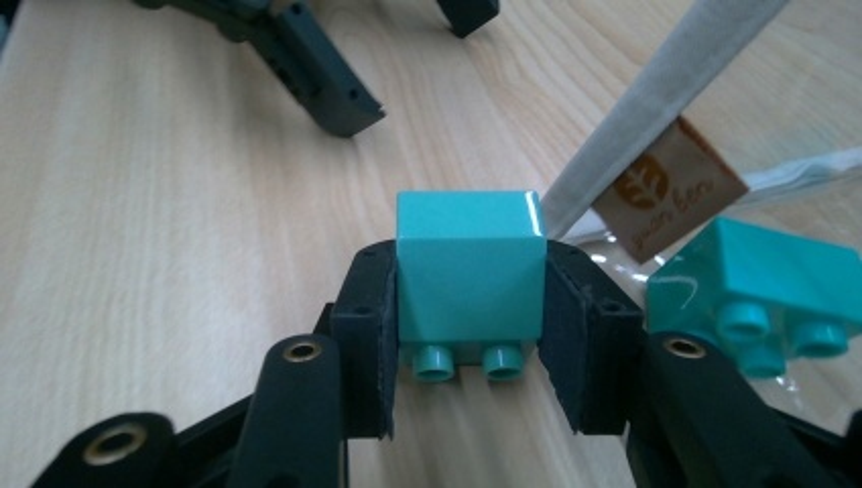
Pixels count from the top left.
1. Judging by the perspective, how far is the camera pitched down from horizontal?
Roughly 55°
